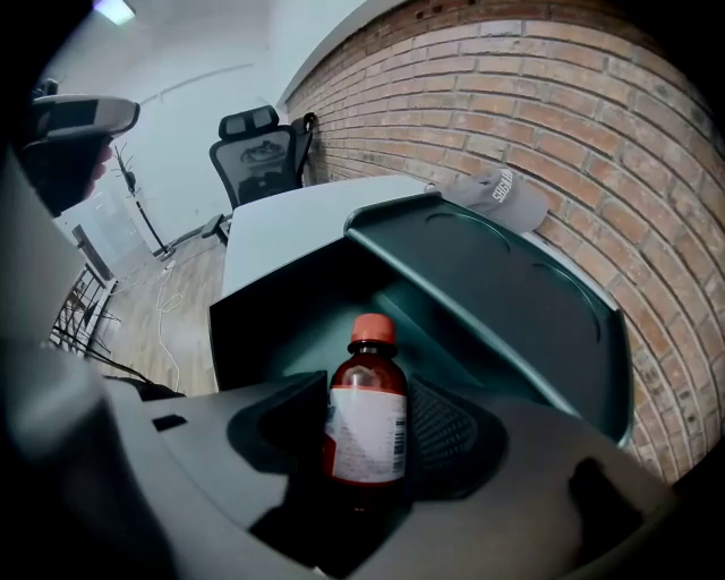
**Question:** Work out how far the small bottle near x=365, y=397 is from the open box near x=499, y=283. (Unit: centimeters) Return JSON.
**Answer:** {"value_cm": 10.9}

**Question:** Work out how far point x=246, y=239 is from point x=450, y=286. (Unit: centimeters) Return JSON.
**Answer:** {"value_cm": 33.0}

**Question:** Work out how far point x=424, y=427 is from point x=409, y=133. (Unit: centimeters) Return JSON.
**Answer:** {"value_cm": 76.9}

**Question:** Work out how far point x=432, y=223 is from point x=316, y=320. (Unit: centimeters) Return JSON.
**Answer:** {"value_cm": 14.6}

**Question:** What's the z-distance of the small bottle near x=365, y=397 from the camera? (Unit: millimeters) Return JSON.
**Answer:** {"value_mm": 78}

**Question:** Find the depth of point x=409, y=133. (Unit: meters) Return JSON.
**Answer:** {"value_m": 0.480}

